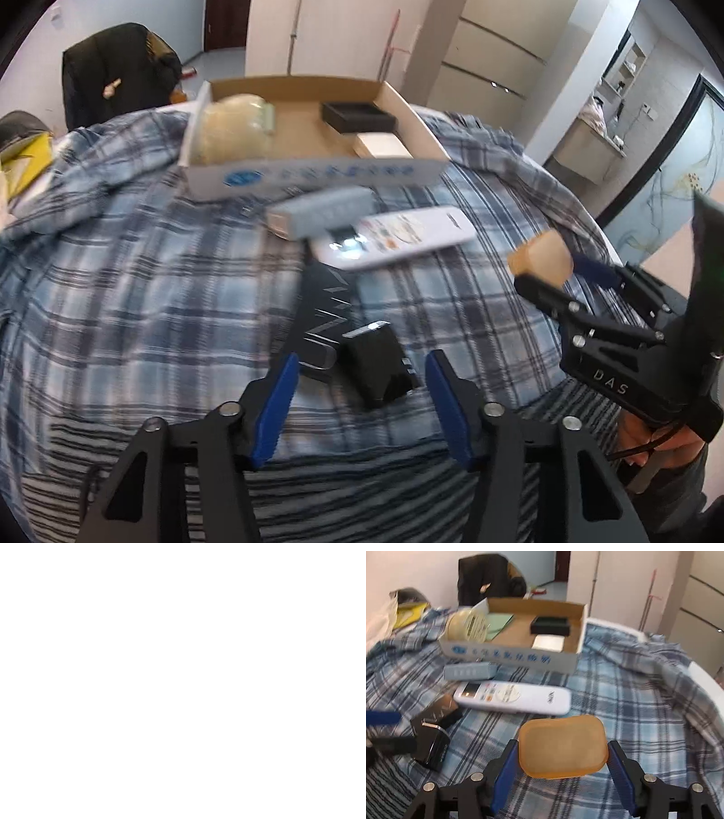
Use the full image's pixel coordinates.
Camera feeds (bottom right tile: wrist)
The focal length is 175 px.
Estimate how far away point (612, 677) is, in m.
0.25
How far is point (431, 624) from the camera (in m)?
0.32
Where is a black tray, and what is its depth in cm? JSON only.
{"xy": [550, 625], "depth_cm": 27.5}
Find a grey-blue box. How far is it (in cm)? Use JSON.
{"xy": [470, 671], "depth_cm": 19.0}
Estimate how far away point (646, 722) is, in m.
0.20
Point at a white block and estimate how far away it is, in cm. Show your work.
Location: (548, 642)
Edge pixels: (533, 641), (563, 644)
Size in pixels = sqrt((563 - 533)**2 + (644 - 641)**2) = 30 px
Real size ~ 4.7 cm
Depth = focal length * real size / size in pixels = 175 * 4.7 / 30 = 27.4 cm
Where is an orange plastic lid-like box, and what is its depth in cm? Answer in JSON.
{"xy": [562, 745], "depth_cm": 10.9}
